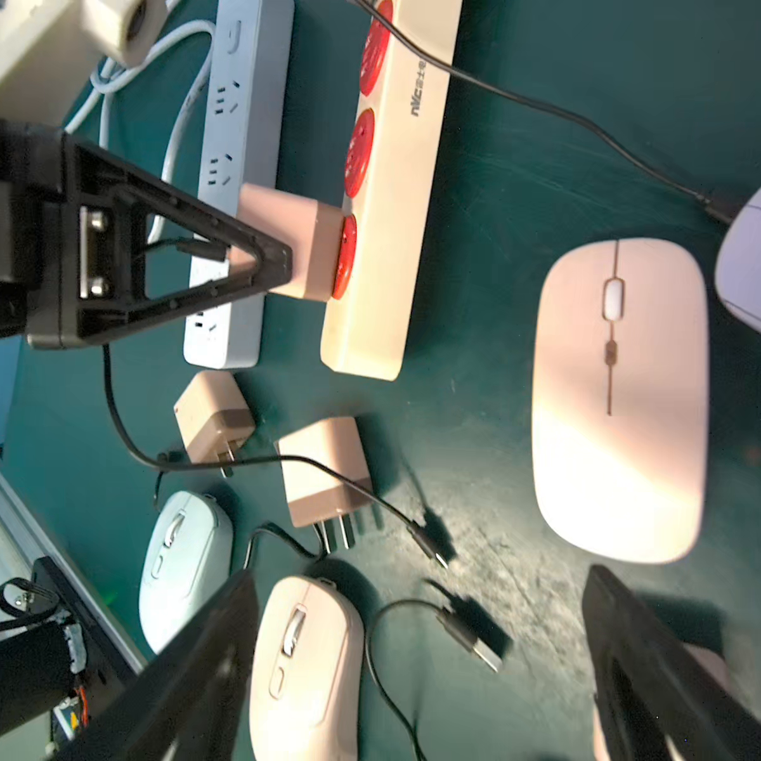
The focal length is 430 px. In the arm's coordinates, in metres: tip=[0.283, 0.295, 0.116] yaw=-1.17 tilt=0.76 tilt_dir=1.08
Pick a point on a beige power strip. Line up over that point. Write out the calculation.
Beige power strip: at (415, 166)
Going straight down, the gripper lands at: (535, 512)
Offset right in the picture ≈ -0.039 m
Offset up in the picture ≈ 0.139 m
Picture right, in the arm's axes = (cos(yaw), sin(yaw)) = (cos(-1.17), sin(-1.17)) = (0.390, -0.921)
Picture up, in the arm's axes = (-sin(yaw), cos(yaw)) = (0.921, 0.390)
Move = offset right × picture right + offset up × picture up = -0.039 × (0.390, -0.921) + 0.139 × (0.921, 0.390) = (0.113, 0.090) m
New position = tip + move = (0.283, 0.295) + (0.113, 0.090) = (0.396, 0.385) m
Length of the move = √(0.113² + 0.090²) = 0.144 m
Already lined up (within 0.02 m)? 0.144 ≥ 0.02, so no
